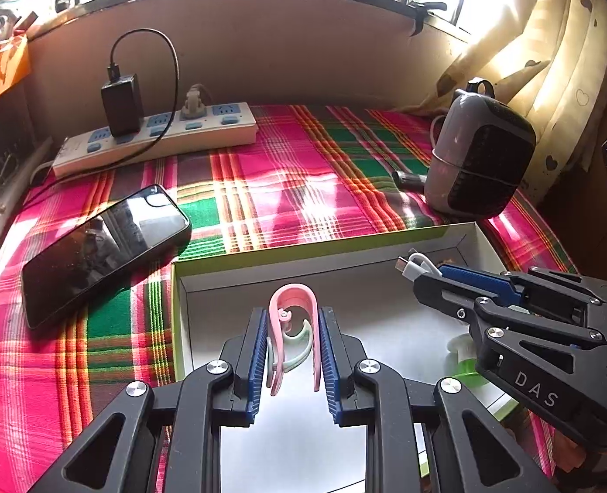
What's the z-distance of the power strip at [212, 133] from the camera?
It's 262 mm away.
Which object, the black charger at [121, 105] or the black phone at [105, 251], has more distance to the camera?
That's the black charger.
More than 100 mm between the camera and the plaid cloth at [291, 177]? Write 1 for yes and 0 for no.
1
